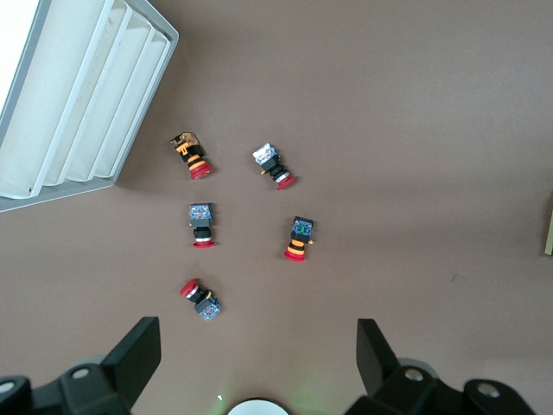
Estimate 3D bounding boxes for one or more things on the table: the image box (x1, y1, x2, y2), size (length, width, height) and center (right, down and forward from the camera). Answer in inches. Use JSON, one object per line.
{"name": "small toy figure", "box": [170, 132, 211, 179], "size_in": [3.0, 1.5, 1.4], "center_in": [-5.6, -3.5, 22.7]}
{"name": "small toy figure", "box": [252, 143, 296, 190], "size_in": [3.1, 1.5, 1.1], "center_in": [-0.2, -2.7, 22.8]}
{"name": "small toy figure", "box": [180, 279, 221, 321], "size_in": [3.2, 1.5, 1.2], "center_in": [-5.4, 6.7, 24.7]}

